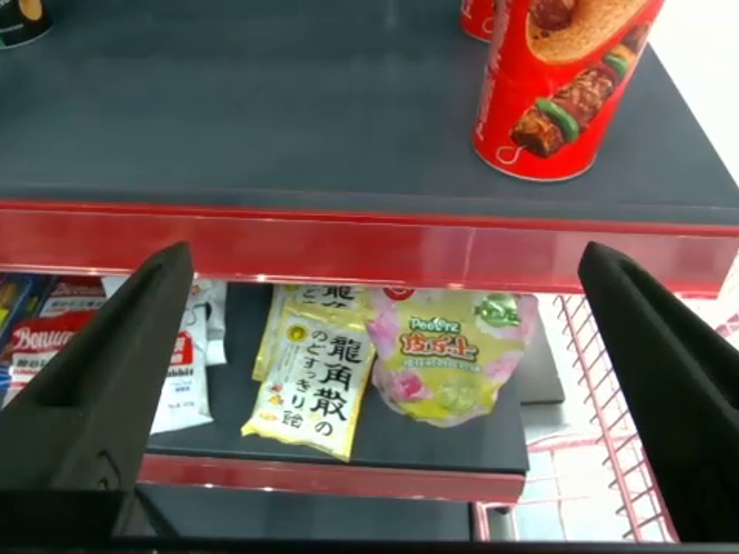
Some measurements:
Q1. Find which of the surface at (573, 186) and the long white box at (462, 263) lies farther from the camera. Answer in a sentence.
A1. This image doesn't seem to have a long white box in it.

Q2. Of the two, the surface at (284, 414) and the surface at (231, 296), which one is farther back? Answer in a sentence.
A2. Ranking the surface at (284, 414) and the surface at (231, 296) by depth, the farther comes out as the surface at (231, 296).

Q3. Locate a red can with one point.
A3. (555, 85)

